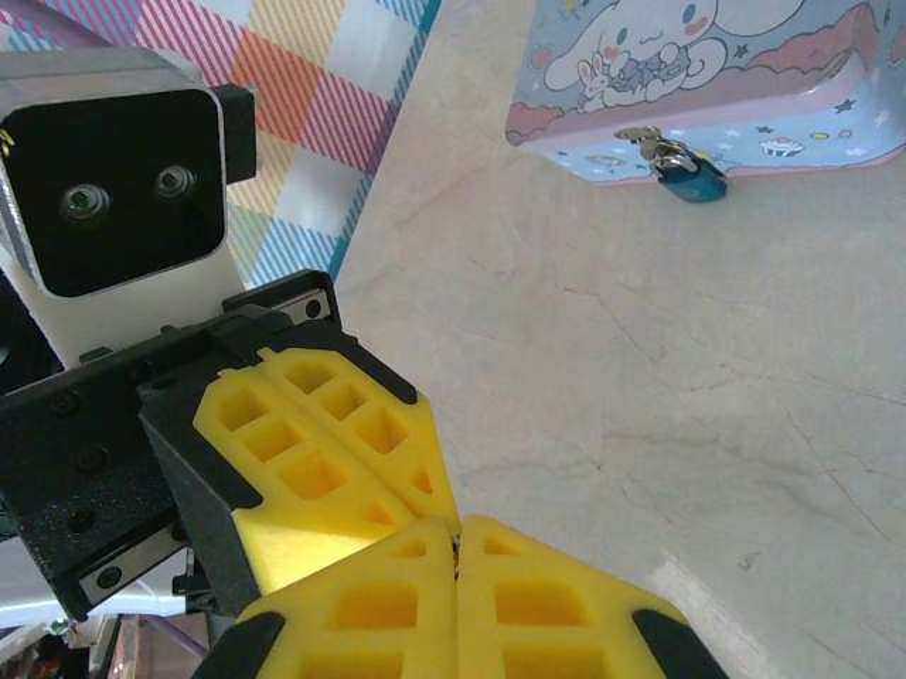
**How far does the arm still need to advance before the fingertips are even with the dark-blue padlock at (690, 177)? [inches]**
8.4

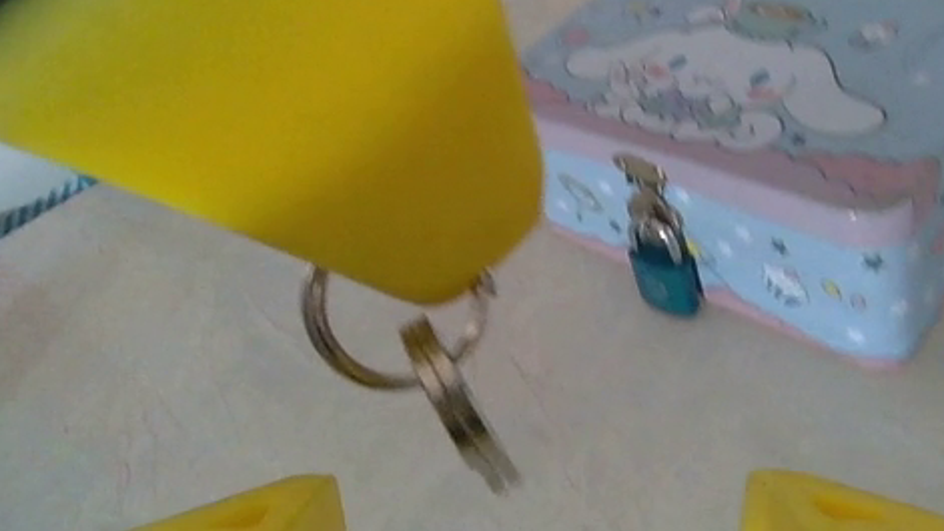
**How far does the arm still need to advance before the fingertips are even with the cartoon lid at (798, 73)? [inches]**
7.3

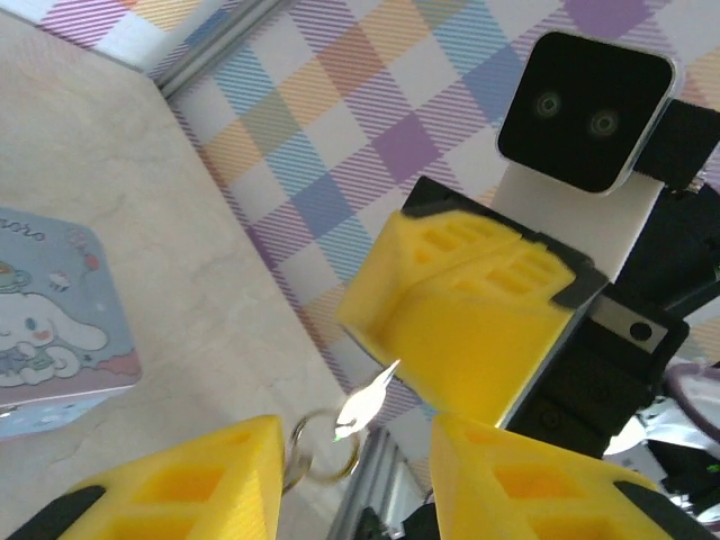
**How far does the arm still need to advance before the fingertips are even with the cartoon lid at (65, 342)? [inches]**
5.9

